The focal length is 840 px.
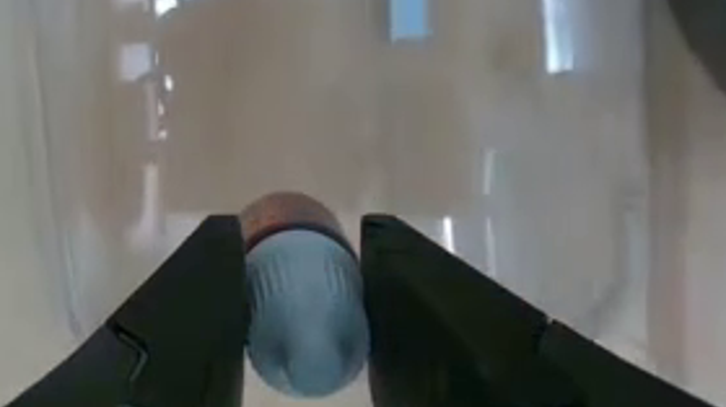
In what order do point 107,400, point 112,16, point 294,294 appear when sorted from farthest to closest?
point 112,16 → point 294,294 → point 107,400

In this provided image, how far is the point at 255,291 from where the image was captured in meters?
0.10

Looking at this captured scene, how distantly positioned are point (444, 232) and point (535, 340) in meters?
0.14

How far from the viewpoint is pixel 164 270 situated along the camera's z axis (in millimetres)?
86

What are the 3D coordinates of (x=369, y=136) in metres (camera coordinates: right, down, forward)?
(0.001, -0.017, 0.211)

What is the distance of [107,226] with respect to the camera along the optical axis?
0.20 meters

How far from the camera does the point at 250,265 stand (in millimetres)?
104

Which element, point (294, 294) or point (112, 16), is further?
point (112, 16)

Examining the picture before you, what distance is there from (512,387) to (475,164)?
0.478 feet

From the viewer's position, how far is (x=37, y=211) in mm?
202

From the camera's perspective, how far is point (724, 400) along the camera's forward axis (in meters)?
0.24

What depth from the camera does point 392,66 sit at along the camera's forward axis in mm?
208

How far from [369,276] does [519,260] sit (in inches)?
4.97

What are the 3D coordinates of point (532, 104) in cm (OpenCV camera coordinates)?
(4.1, -2.5, 21.5)

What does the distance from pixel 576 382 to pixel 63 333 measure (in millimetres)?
166

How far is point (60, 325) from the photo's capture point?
20.8 cm

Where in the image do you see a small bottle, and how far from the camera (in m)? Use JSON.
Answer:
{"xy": [302, 302], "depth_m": 0.098}

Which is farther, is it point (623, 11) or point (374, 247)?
point (623, 11)
